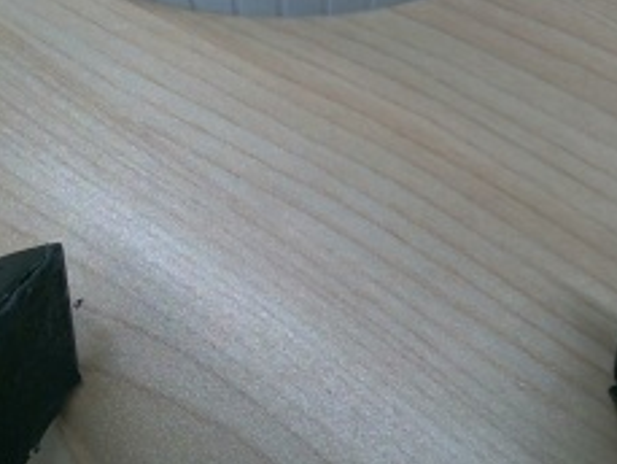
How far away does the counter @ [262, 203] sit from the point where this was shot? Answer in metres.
0.111 metres

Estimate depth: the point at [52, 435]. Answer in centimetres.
9.1 centimetres

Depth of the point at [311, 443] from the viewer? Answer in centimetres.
9.2 centimetres

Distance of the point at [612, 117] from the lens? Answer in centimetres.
12.2 centimetres

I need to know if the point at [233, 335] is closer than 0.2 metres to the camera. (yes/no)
yes

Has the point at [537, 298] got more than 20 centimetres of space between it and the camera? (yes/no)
no

